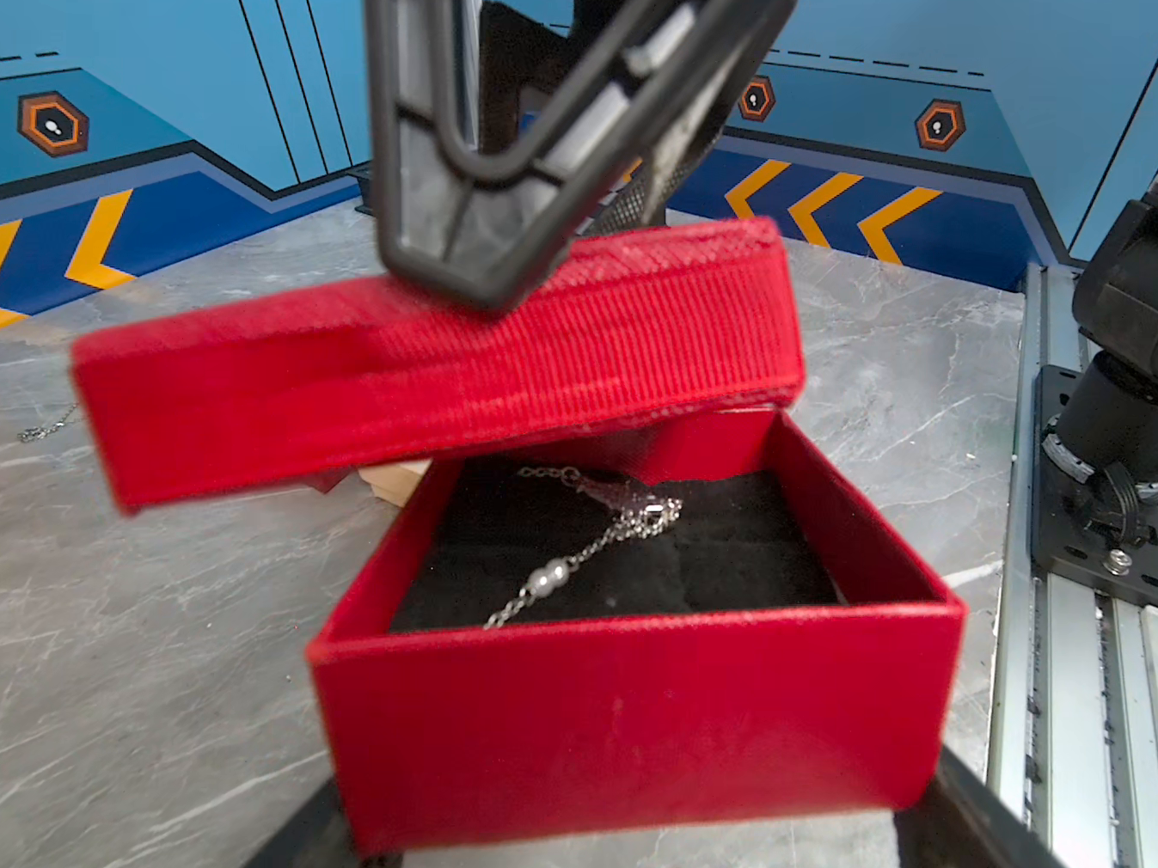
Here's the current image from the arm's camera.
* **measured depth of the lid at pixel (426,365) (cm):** 6.8
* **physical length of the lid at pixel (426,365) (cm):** 8.4
